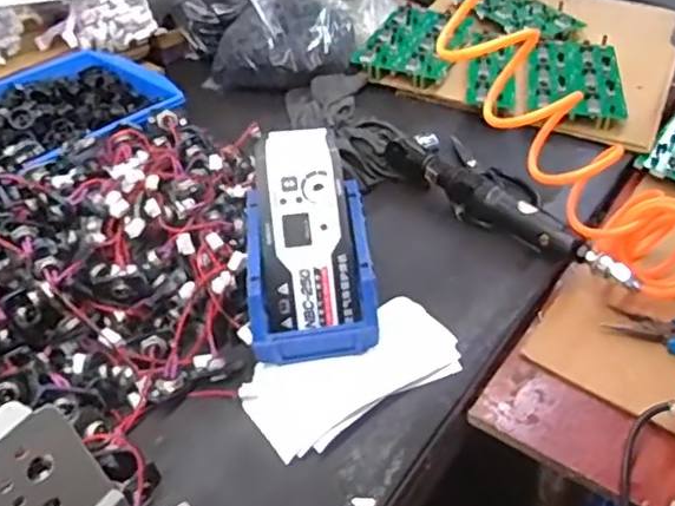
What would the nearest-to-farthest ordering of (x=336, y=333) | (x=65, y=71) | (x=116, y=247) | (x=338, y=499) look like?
1. (x=338, y=499)
2. (x=336, y=333)
3. (x=116, y=247)
4. (x=65, y=71)

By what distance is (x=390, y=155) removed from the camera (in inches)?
29.20

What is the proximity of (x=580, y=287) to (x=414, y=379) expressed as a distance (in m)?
0.223

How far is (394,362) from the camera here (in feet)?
1.857

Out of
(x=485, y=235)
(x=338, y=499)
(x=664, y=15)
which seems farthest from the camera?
(x=664, y=15)

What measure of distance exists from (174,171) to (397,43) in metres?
0.444

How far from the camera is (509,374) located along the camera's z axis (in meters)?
0.592

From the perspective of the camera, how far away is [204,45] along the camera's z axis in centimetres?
96.6

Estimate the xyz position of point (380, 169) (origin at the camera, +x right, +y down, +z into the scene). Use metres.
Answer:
(0.050, -0.095, 0.748)

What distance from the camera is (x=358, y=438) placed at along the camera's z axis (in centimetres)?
52.1

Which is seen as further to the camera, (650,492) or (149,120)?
(149,120)

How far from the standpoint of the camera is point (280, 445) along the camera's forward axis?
518 mm

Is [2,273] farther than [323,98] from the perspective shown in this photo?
No

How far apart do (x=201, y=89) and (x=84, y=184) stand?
0.355m

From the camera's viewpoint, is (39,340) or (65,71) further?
(65,71)

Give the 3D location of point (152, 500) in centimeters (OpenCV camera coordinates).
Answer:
(-12.0, 16.7, 49.7)

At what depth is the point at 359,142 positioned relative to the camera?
0.749 metres

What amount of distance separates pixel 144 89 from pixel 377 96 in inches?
11.36

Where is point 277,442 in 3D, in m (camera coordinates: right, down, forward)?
(-0.040, 0.140, 0.520)

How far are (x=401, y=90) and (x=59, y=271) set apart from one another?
1.658ft

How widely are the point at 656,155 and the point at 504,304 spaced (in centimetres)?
34.6

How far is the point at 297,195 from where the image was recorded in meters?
0.581

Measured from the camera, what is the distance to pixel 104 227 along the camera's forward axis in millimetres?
614
